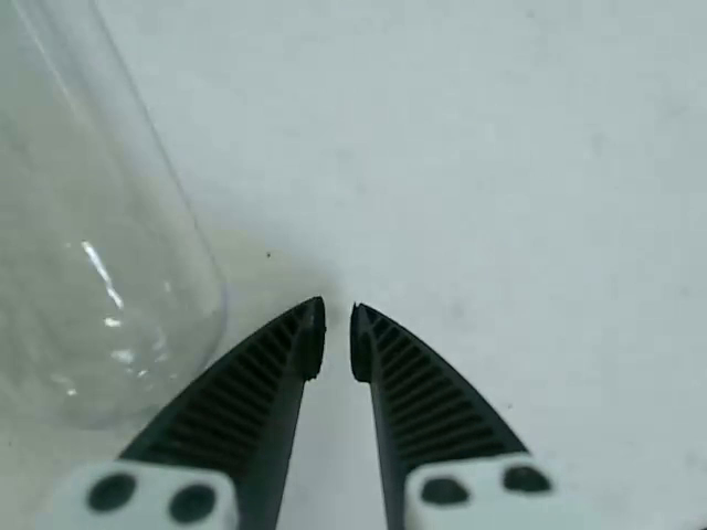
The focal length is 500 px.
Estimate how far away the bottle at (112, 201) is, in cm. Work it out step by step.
Real size ≈ 10.4 cm
Edges: (112, 44), (112, 423)
Apparent size = 423 - 44 = 379 px
Depth = focal length × real size / apparent size = 500 × 10.4 / 379 = 13.7 cm
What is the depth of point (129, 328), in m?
0.140
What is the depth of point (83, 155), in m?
0.129
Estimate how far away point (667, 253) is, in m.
0.198
